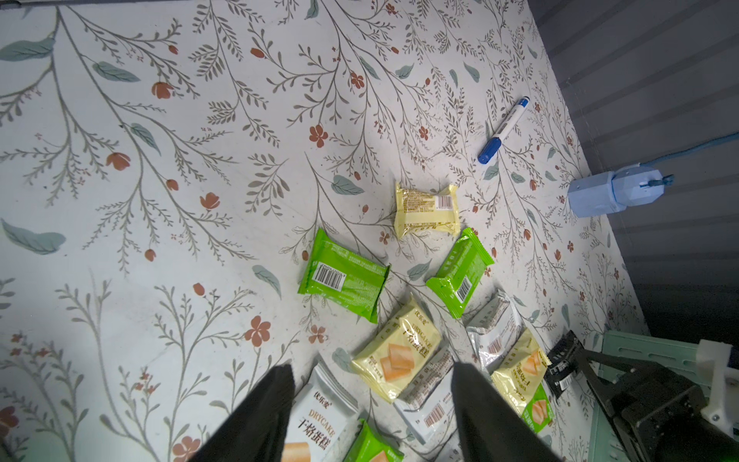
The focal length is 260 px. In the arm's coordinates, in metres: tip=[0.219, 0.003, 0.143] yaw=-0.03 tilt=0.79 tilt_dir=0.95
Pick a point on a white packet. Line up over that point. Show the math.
White packet: pixel (494, 328)
Where the gripper would land: (289, 322)
Gap right in the picture ≈ 0.209 m
Gap up in the picture ≈ -0.019 m
Picture right, in the arm's axes = (cos(yaw), sin(yaw)) = (cos(-0.03), sin(-0.03)) = (1.000, -0.030)
Picture up, in the arm's axes = (-sin(yaw), cos(yaw)) = (0.030, 1.000)
Move = gap right × picture right + gap up × picture up = 0.209 × (1.000, -0.030) + (-0.019) × (0.030, 1.000) = (0.208, -0.025) m
New position = tip + move = (0.219, 0.003) + (0.208, -0.025) = (0.427, -0.022) m
Distance to move = √(0.208² + (-0.025)²) = 0.209 m
Lined up before the move (within 0.02 m)? 0.209 ≥ 0.02, so no
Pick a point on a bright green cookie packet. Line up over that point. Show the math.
Bright green cookie packet: pixel (368, 441)
Where the gripper would land: (289, 322)
Gap right in the picture ≈ 0.064 m
Gap up in the picture ≈ -0.093 m
Picture right, in the arm's axes = (cos(yaw), sin(yaw)) = (cos(-0.03), sin(-0.03)) = (1.000, -0.030)
Picture up, in the arm's axes = (-sin(yaw), cos(yaw)) = (0.030, 1.000)
Move = gap right × picture right + gap up × picture up = 0.064 × (1.000, -0.030) + (-0.093) × (0.030, 1.000) = (0.061, -0.095) m
New position = tip + move = (0.219, 0.003) + (0.061, -0.095) = (0.280, -0.092) m
Distance to move = √(0.061² + (-0.095)²) = 0.113 m
Lined up before the move (within 0.02 m)? 0.113 ≥ 0.02, so no
